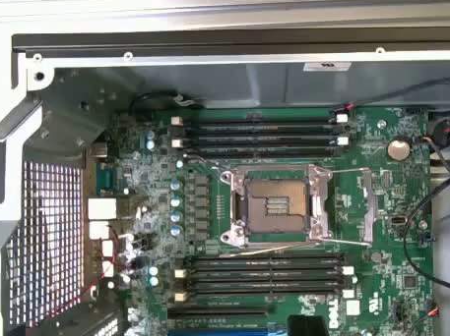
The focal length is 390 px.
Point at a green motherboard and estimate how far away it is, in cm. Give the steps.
Pixel: (204, 297)
Edge pixels: (123, 254), (402, 228)
Size in the image = √((402 - 123)² + (254 - 228)²) = 280 px
Actual size ≈ 25.8 cm
Depth = focal length · actual size / size in the image = 390 · 25.8 / 280 = 35.9 cm
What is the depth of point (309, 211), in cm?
35.7
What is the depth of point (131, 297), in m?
0.36
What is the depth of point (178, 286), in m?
0.34
